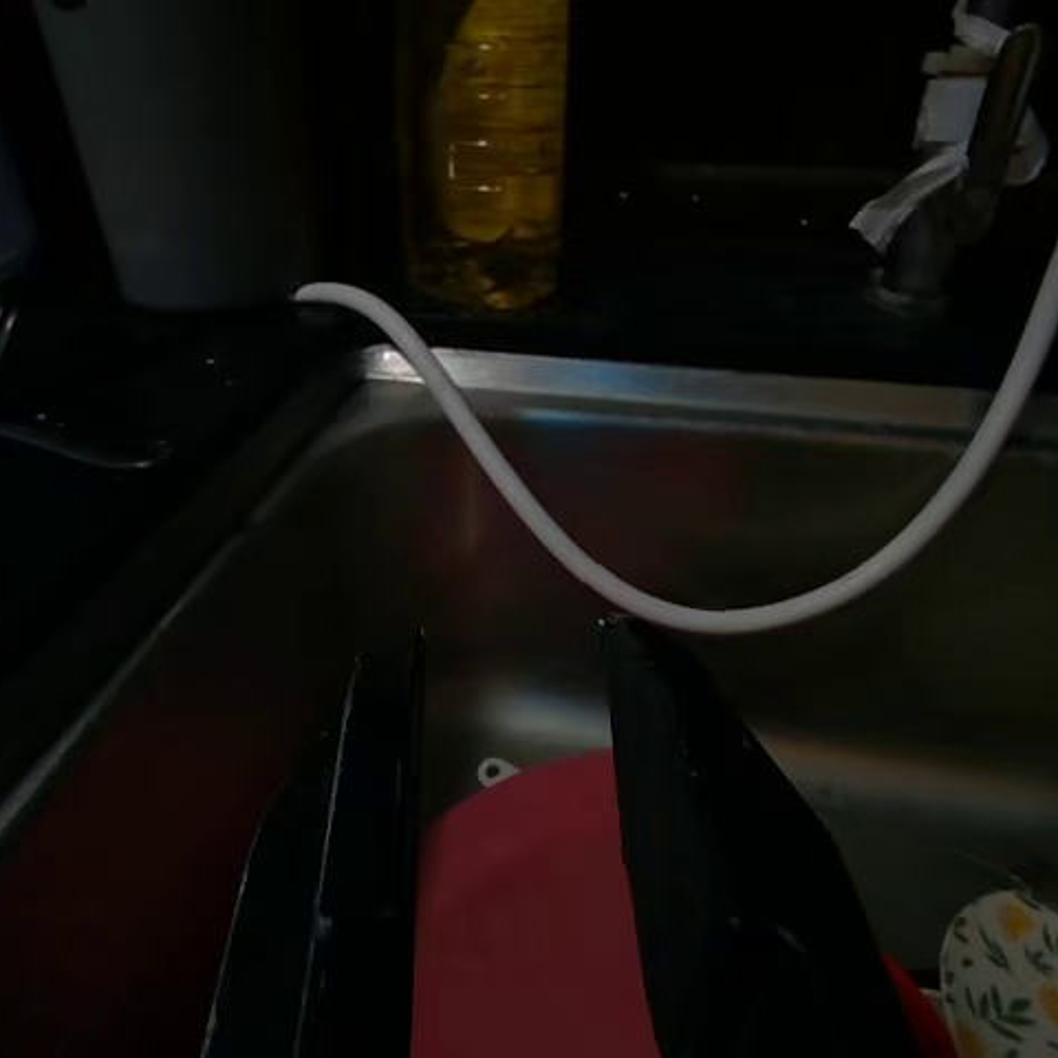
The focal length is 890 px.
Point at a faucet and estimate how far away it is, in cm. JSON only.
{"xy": [955, 214], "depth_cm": 34.0}
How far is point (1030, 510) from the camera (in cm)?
36.7
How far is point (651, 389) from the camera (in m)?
0.401
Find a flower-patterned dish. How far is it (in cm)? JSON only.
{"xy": [1032, 990], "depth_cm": 33.9}
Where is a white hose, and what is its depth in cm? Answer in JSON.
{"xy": [759, 618], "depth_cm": 38.5}
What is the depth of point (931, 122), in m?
0.358
